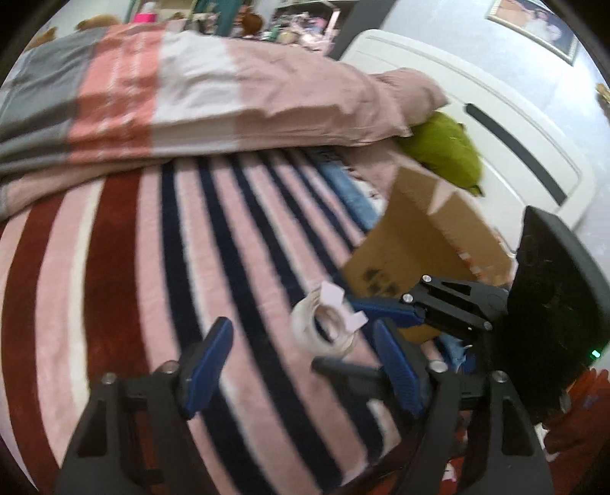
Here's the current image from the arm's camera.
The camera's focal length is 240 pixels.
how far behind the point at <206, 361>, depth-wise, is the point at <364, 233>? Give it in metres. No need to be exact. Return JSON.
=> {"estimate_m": 0.35}
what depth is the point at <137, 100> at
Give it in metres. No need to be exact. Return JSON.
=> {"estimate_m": 0.25}
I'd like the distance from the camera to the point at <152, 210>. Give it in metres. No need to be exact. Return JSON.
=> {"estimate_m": 0.28}
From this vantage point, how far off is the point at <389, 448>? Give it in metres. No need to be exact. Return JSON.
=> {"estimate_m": 0.19}
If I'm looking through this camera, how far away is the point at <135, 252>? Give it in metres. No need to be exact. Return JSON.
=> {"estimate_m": 0.23}
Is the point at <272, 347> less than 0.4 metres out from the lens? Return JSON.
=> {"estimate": true}
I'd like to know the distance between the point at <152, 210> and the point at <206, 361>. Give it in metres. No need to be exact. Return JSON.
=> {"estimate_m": 0.29}
